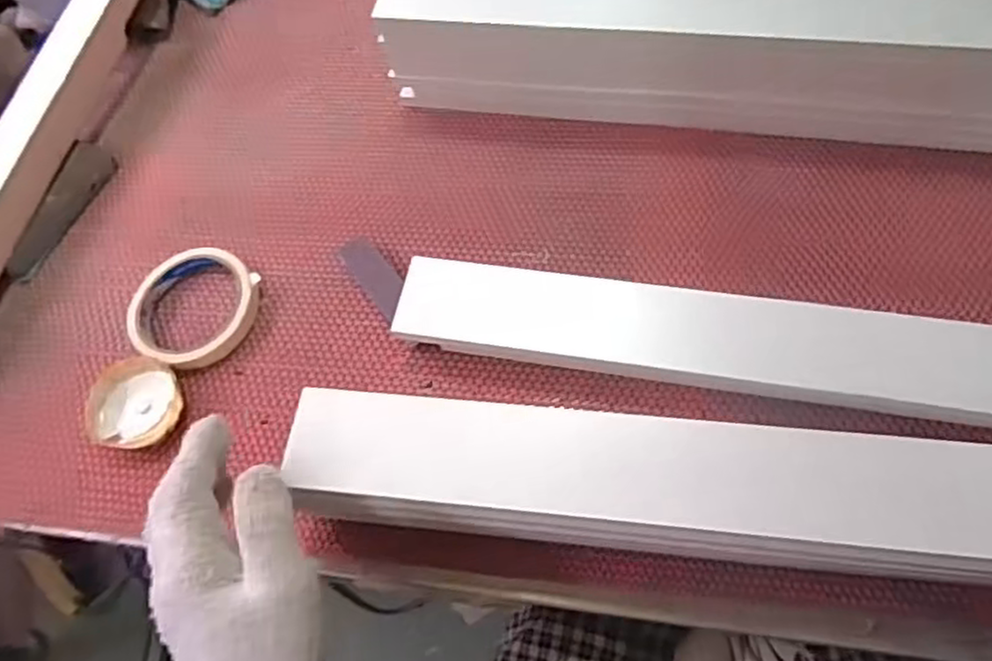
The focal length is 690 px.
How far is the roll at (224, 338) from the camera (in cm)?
52.2
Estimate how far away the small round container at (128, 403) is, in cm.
48.9
